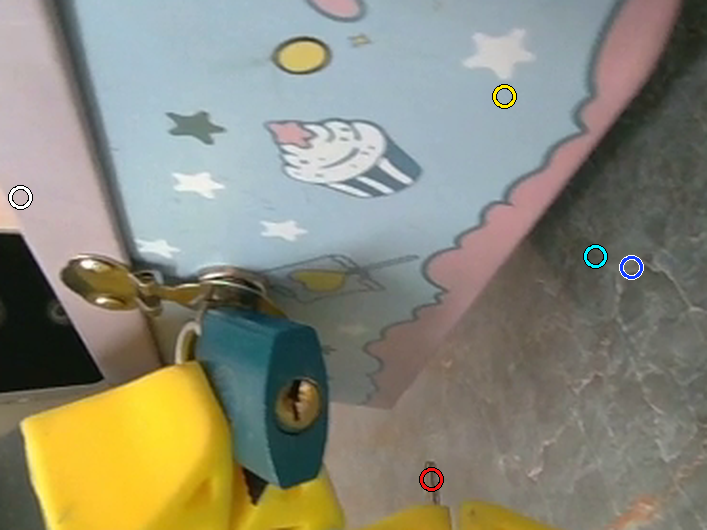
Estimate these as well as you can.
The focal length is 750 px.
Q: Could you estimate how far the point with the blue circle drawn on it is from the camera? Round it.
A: 6 inches
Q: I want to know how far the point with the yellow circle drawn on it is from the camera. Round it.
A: 4 inches
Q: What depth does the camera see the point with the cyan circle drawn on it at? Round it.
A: 6 inches
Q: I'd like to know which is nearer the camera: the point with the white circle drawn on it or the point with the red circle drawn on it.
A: the point with the white circle drawn on it
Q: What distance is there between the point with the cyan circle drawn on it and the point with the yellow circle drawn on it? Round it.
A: 3 inches
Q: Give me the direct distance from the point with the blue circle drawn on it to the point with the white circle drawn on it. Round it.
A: 4 inches
